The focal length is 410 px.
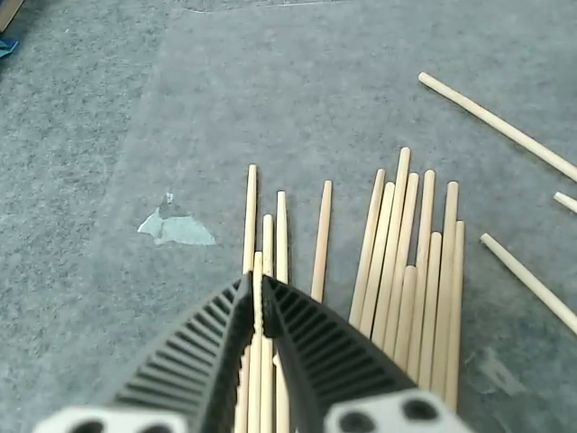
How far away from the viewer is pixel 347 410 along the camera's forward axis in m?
0.074

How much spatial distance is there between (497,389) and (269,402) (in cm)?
10.1

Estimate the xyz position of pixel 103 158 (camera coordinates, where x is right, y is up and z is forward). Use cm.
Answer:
(-12.2, 3.9, 27.3)

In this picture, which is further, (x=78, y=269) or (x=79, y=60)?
(x=79, y=60)

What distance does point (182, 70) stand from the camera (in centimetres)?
30.3

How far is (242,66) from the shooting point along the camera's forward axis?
29.7cm

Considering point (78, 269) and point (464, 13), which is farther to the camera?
point (464, 13)

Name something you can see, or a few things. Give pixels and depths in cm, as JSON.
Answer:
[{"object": "pale scrap", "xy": [177, 227], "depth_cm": 23.9}]

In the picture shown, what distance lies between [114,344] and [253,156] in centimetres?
13.2

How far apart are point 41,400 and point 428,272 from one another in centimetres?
20.2

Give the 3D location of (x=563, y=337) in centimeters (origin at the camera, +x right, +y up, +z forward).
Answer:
(12.6, -5.5, 18.5)

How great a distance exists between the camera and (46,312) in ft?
0.737

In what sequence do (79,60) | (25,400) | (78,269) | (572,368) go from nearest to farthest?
1. (572,368)
2. (25,400)
3. (78,269)
4. (79,60)

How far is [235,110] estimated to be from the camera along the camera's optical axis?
0.908 feet

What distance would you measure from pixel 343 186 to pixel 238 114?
9.2cm

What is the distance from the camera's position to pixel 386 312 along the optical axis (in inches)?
7.60

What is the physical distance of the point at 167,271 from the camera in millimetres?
227

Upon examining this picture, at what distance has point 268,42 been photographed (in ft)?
1.000
